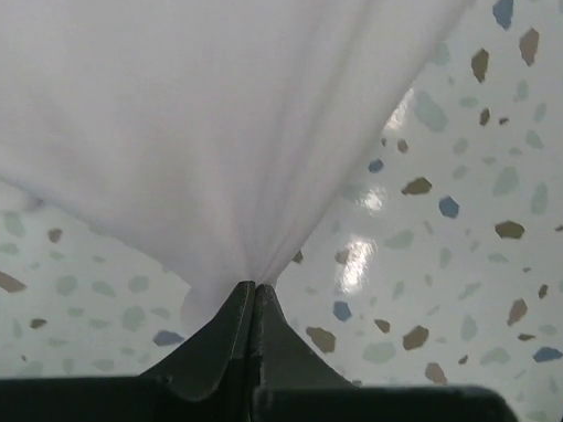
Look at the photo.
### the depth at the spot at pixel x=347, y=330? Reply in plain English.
Seen from the camera, the spot at pixel x=347, y=330 lies at a depth of 30.2 centimeters.

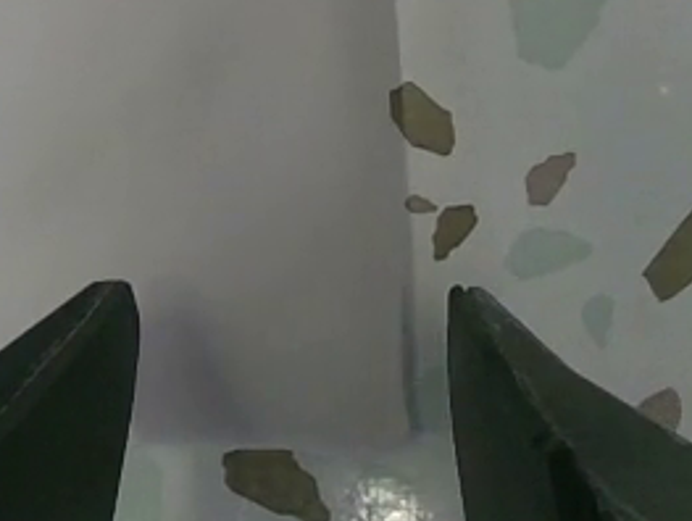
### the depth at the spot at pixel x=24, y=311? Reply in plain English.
Seen from the camera, the spot at pixel x=24, y=311 lies at a depth of 18.6 centimeters.

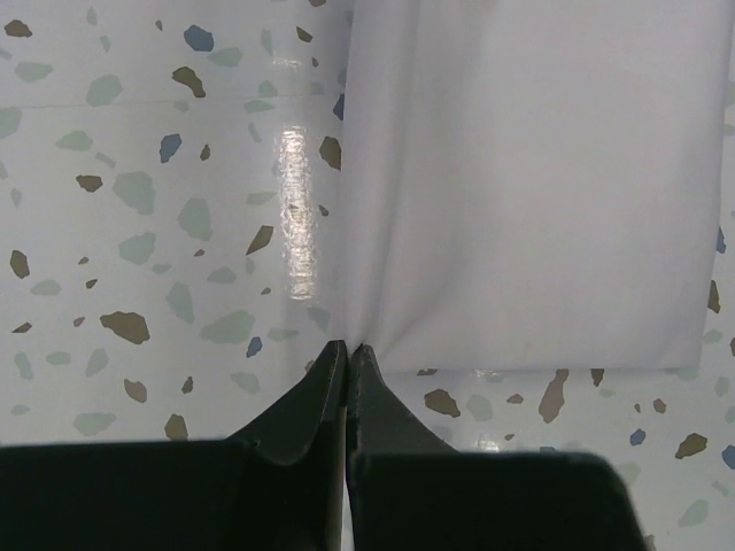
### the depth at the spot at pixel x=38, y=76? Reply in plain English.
Seen from the camera, the spot at pixel x=38, y=76 lies at a depth of 21.9 centimeters.

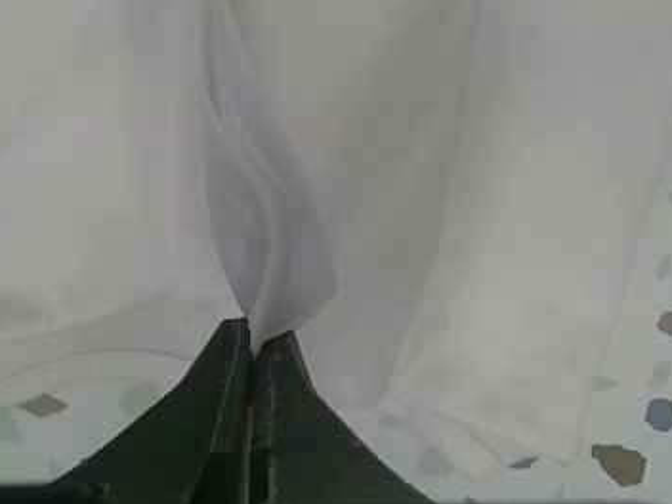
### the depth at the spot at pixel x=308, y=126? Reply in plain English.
Seen from the camera, the spot at pixel x=308, y=126 lies at a depth of 21.9 centimeters.

